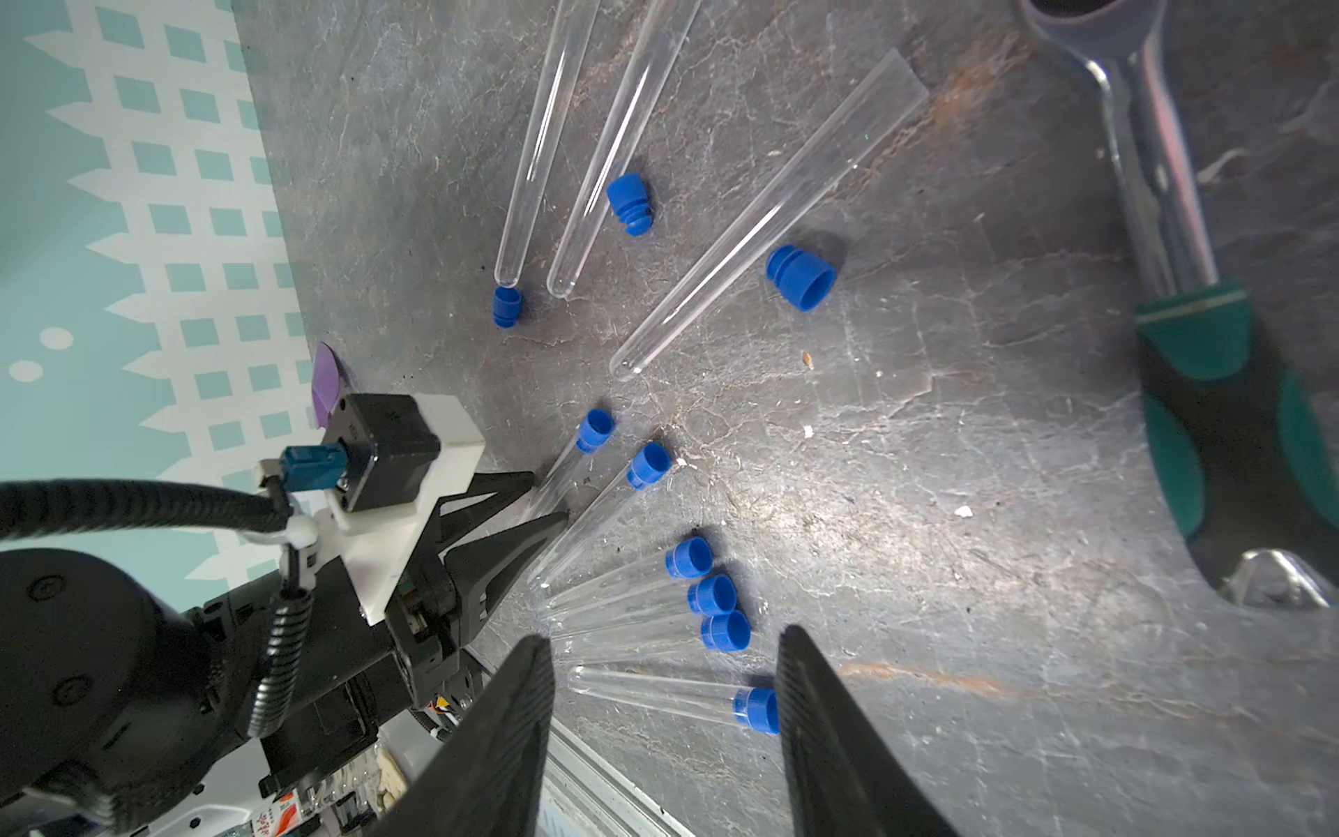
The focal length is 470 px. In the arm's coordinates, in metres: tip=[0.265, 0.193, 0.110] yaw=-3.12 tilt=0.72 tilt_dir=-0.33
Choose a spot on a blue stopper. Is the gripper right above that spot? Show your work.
Blue stopper: at (802, 274)
Spot straight below the gripper: (840, 502)
Error right in the image: about -0.014 m
Error up in the image: about 0.075 m
Image right, in the arm's axes = (cos(yaw), sin(yaw)) = (cos(-3.12), sin(-3.12)) = (-1.000, -0.022)
Image up, in the arm's axes = (-sin(yaw), cos(yaw)) = (0.022, -1.000)
Move = error right * image right + error up * image up = -0.014 * (-1.000, -0.022) + 0.075 * (0.022, -1.000) = (0.016, -0.075) m
Target = tip + move = (0.265, 0.193) + (0.016, -0.075) = (0.281, 0.118) m
Distance to move = sqrt(0.016^2 + (-0.075)^2) = 0.077 m
Lined up (within 0.02 m)? 0.077 >= 0.02, so no
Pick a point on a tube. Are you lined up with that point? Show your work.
Tube: at (890, 94)
Spot straight below the gripper: (840, 502)
Error right in the image: about 0.005 m
Error up in the image: about 0.122 m
Image right, in the arm's axes = (cos(yaw), sin(yaw)) = (cos(-3.12), sin(-3.12)) = (-1.000, -0.022)
Image up, in the arm's axes = (-sin(yaw), cos(yaw)) = (0.022, -1.000)
Move = error right * image right + error up * image up = 0.005 * (-1.000, -0.022) + 0.122 * (0.022, -1.000) = (-0.002, -0.122) m
Target = tip + move = (0.265, 0.193) + (-0.002, -0.122) = (0.263, 0.071) m
Distance to move = sqrt((-0.002)^2 + (-0.122)^2) = 0.122 m
Lined up (within 0.02 m)? 0.122 >= 0.02, so no
